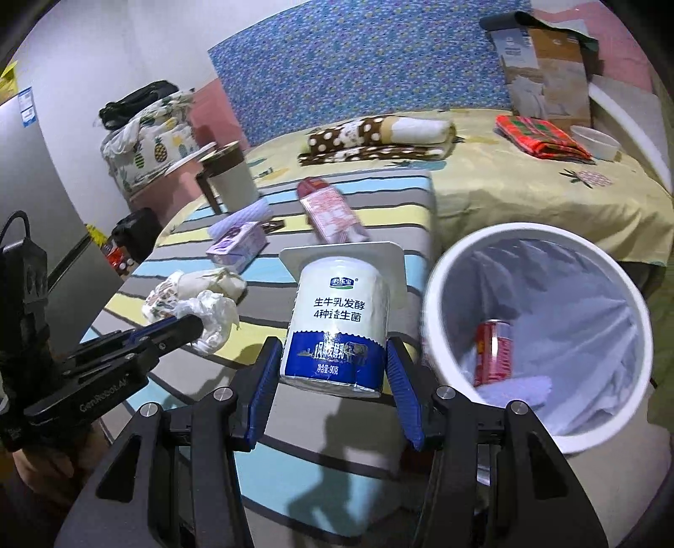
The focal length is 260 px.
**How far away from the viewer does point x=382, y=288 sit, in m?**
0.120

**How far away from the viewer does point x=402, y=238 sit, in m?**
0.281

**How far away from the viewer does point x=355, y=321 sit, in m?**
0.106

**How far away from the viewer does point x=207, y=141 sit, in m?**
1.520

